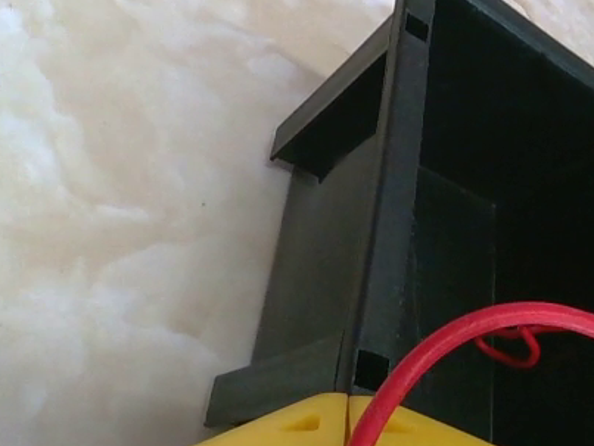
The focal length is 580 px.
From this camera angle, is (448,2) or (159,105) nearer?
(448,2)

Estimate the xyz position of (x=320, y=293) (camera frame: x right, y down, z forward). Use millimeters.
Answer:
(6, 18, 147)

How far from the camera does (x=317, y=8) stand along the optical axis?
0.248m

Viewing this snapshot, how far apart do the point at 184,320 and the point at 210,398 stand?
0.024 m

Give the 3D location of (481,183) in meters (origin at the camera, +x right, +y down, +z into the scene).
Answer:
(0.079, -0.017, 0.243)

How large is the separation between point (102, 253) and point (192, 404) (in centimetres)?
5.0

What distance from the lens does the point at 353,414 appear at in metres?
0.082

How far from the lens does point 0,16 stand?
7.09 inches

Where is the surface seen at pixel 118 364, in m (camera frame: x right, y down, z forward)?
(-0.048, 0.038, 0.161)

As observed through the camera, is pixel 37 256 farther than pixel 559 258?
No

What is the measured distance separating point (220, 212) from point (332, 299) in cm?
6.7

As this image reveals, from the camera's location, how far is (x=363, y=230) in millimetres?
120

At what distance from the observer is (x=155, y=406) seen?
162 millimetres

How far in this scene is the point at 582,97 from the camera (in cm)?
18.8

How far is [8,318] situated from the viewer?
0.153m

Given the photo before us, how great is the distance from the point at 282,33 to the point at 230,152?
0.207ft

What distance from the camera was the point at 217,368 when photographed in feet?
0.569

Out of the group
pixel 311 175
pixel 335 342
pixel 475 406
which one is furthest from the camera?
pixel 475 406

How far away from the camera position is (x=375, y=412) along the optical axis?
6.8 centimetres

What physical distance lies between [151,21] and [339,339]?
144 millimetres

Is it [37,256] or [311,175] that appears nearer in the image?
[37,256]

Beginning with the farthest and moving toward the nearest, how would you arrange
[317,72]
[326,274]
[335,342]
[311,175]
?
[317,72]
[311,175]
[326,274]
[335,342]
